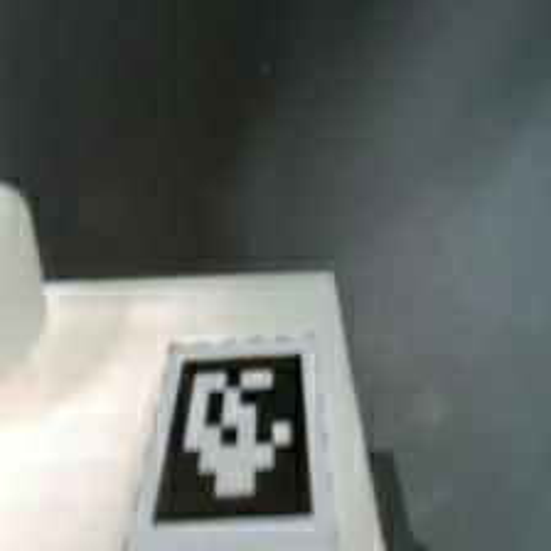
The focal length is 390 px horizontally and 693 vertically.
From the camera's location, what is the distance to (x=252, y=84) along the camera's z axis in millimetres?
122

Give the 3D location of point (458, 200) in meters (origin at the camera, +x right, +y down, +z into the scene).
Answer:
(0.060, -0.013, 0.131)

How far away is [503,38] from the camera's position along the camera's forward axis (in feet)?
0.39

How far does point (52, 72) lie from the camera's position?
0.395 ft

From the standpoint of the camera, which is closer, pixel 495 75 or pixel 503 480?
pixel 495 75

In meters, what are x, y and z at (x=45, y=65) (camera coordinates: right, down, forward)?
(-0.072, -0.036, 0.120)

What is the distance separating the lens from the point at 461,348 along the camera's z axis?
0.474 feet

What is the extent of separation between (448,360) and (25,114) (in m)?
0.15

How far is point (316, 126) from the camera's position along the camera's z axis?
12.5cm

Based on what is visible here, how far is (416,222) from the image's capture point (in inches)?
5.23

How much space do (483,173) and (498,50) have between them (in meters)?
0.02

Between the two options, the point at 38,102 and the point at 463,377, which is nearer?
the point at 38,102

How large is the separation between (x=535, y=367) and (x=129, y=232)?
0.15m

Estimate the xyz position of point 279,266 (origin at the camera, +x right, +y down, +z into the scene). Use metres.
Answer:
(0.000, -0.001, 0.136)

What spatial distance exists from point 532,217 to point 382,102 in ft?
0.19

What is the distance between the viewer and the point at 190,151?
12.7 cm

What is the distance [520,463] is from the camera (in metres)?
0.16

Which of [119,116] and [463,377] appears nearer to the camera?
[119,116]

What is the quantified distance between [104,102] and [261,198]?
0.05m

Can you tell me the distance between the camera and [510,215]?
13.2cm
